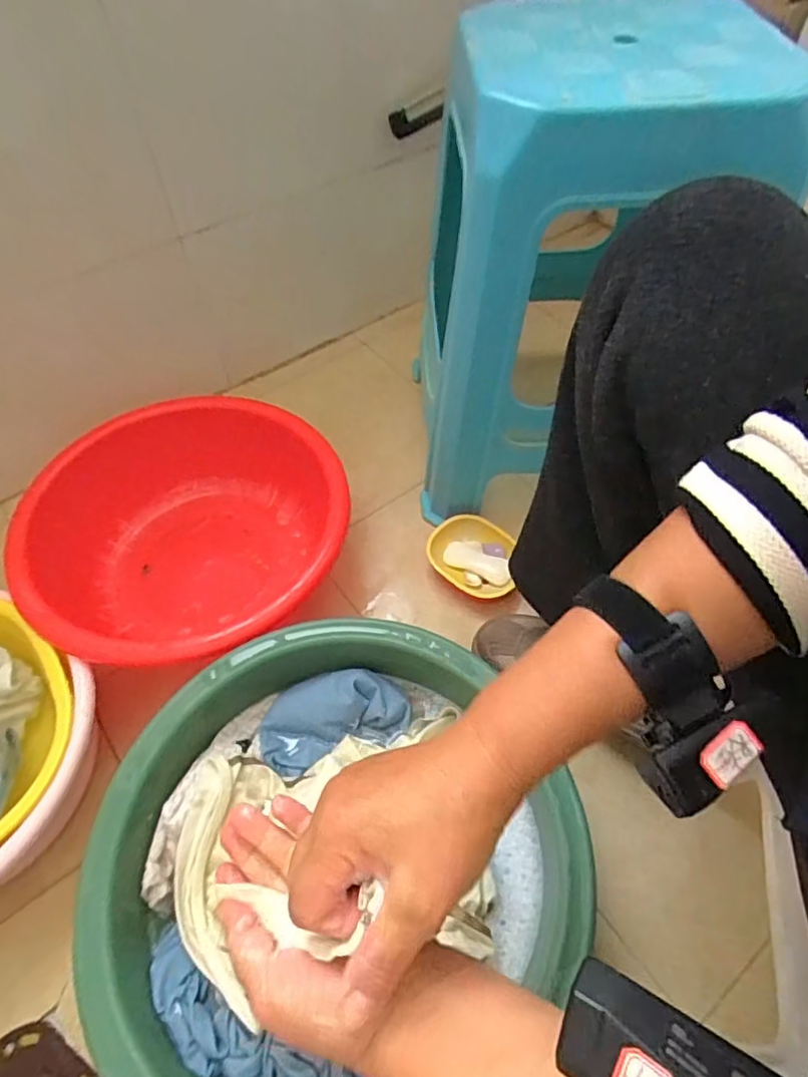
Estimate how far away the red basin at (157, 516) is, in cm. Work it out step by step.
Edge pixels: (6, 531), (346, 531)
Physical size ≈ 41.0 cm
Size in the image = 346 - 6 = 340 px
Focal length ≈ 580 px
Depth = focal length × physical size / size in the image = 580 × 41.0 / 340 = 69.9 cm
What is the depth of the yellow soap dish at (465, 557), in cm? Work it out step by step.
Edge pixels: (425, 550), (513, 550)
Physical size ≈ 10.8 cm
Size in the image = 513 - 425 = 88 px
Depth = focal length × physical size / size in the image = 580 × 10.8 / 88 = 71.2 cm
